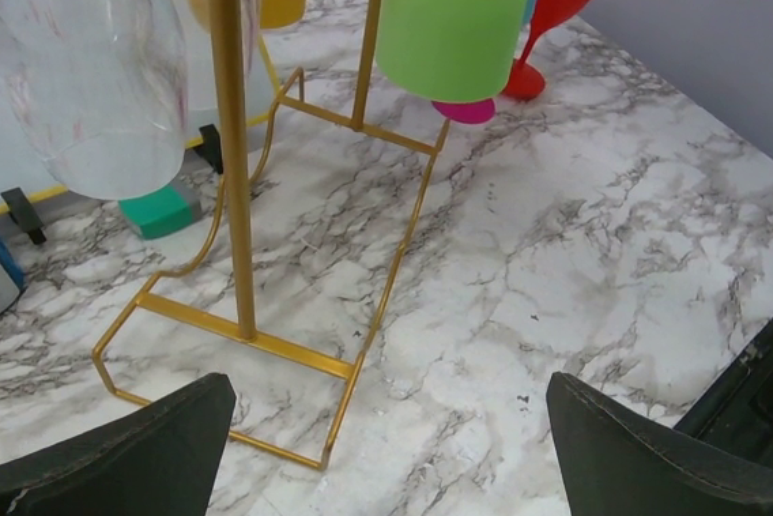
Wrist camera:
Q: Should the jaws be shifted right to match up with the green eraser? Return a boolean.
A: False
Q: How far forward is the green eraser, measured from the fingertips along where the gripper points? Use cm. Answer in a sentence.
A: Moving straight along its axis, the tool tip reaches the level of the green eraser after 25.3 cm.
